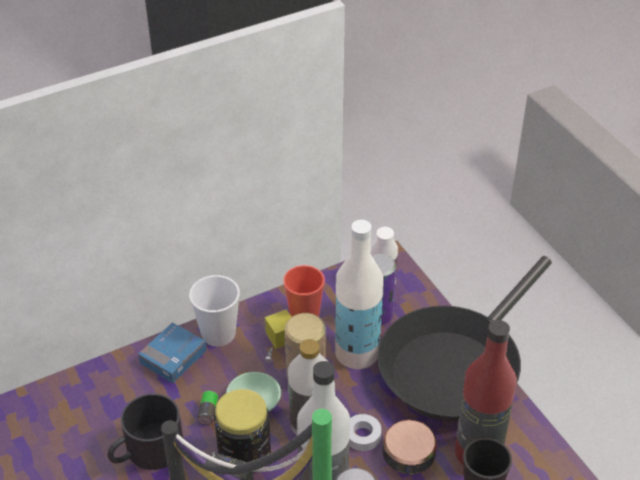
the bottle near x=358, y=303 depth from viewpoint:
180 cm
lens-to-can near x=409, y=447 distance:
176 cm
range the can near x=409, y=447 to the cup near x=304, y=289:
37 cm
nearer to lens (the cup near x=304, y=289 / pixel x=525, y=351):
the cup near x=304, y=289
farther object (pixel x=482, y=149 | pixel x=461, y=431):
pixel x=482, y=149
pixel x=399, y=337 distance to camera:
194 cm
